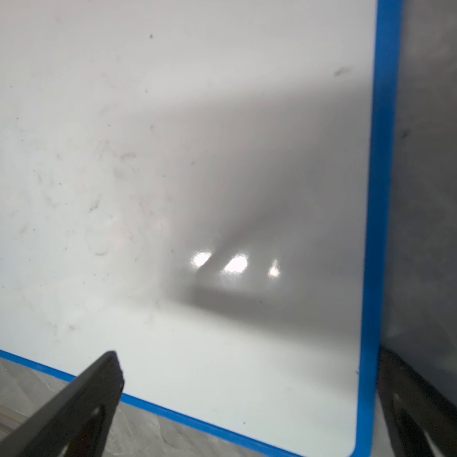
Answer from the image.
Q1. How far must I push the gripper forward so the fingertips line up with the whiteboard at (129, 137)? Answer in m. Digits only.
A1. 0.049

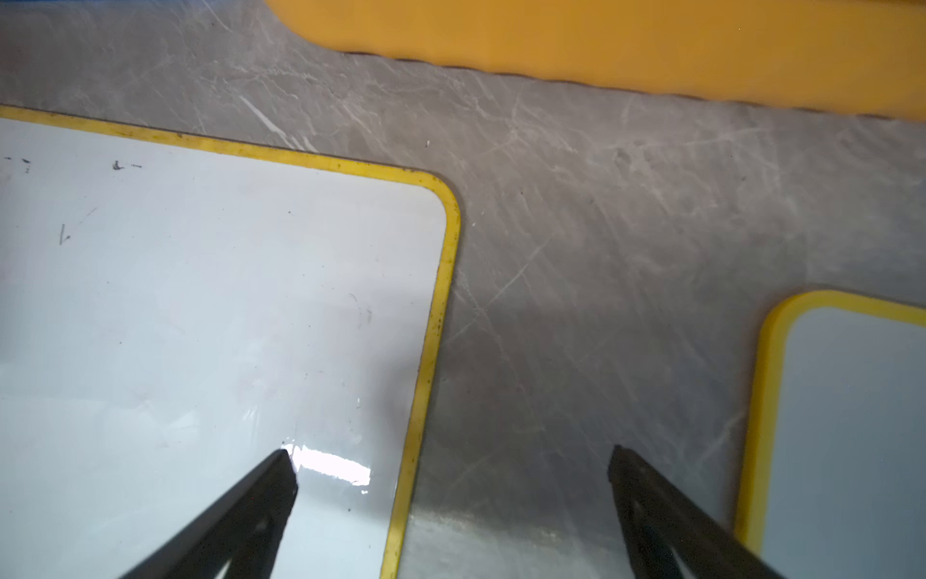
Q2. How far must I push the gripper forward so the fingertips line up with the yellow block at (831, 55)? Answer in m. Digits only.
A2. 0.064

